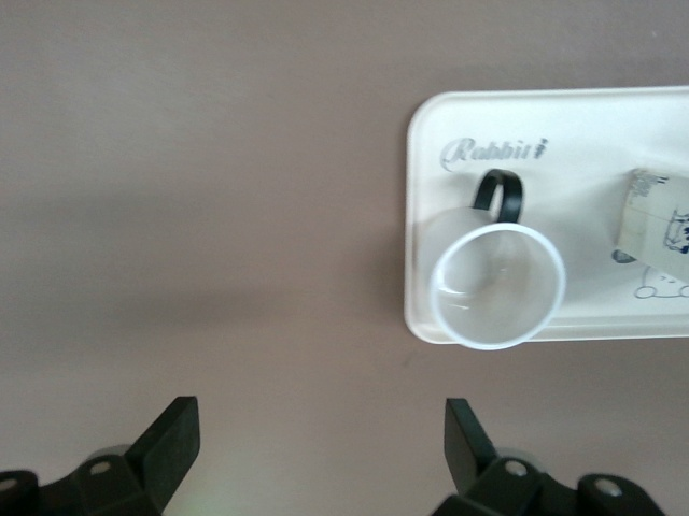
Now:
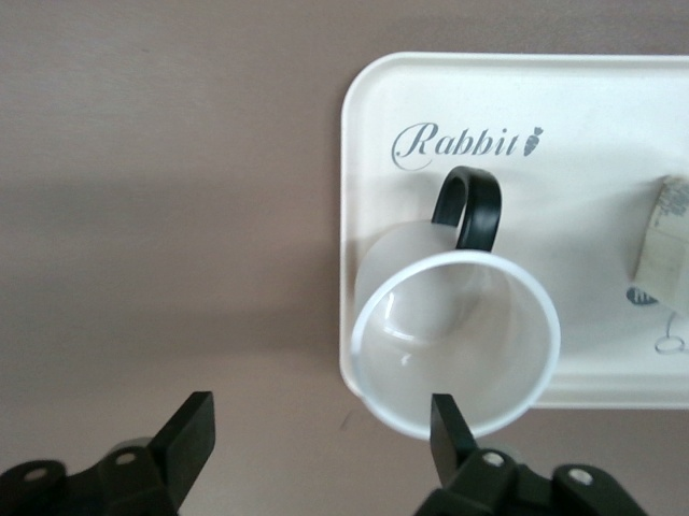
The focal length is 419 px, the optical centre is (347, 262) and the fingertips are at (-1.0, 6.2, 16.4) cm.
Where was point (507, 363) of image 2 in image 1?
[528, 302]
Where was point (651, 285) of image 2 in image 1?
[629, 247]
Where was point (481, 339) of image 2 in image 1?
[509, 288]
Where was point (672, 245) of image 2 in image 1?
[641, 217]
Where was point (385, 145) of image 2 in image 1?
[436, 155]
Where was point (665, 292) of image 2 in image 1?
[637, 252]
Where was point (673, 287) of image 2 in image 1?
[642, 247]
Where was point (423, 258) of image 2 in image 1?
[472, 230]
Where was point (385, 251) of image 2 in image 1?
[442, 229]
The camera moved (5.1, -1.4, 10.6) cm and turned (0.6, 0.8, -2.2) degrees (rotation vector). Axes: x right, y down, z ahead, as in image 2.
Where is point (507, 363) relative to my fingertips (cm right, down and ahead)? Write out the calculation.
In image 1: (528, 302)
Lens distortion: small
Without the rotation = (528, 302) rotated by (-0.6, -0.8, 2.2) degrees = (520, 313)
Disparity in y = 313 - 363 = -50 px
Pixels from centre = 313 - 262 = 51 px
Depth = (focal length * move down - pixels from centre * move ahead) / disparity = (419 * (-1.4) - 51 * 10.6) / (-50) = (-586.6 - 540.6) / (-50) = -1127.2 / (-50) = 22.5 cm
Right of the camera = (x - centre x) * depth / focal length = (507 - 347) * 22.5 / 419 = 8.6 cm
Down from the camera = (y - centre y) * depth / focal length = (363 - 262) * 22.5 / 419 = 5.4 cm
From the fingertips = (right, down, depth) - fingertips = (8.6, 5.4, 22.5) - (-1.0, 6.2, 16.4) = (9.6, -0.8, 6.1) cm
Would the fingertips close on that exact spot? no
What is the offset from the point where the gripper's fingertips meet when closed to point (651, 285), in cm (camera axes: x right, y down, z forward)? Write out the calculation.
In image 1: (629, 247)
Lens distortion: small
Without the rotation = (629, 247) rotated by (-0.6, -0.8, 2.2) degrees = (621, 262)
Disparity in x = 621 - 651 = -30 px
Pixels from centre = 621 - 347 = 274 px
Depth = (focal length * move right - pixels from centre * move ahead) / disparity = (419 * 5.1 - 274 * 10.6) / (-30) = (2136.9 - 2904.4) / (-30) = -767.5 / (-30) = 25.6 cm
Right of the camera: about 18.8 cm
Down from the camera: about 1.4 cm
From the fingertips = (right, down, depth) - fingertips = (18.8, 1.4, 25.6) - (-1.0, 6.2, 16.4) = (19.8, -4.8, 9.2) cm
Would the fingertips close on that exact spot? no
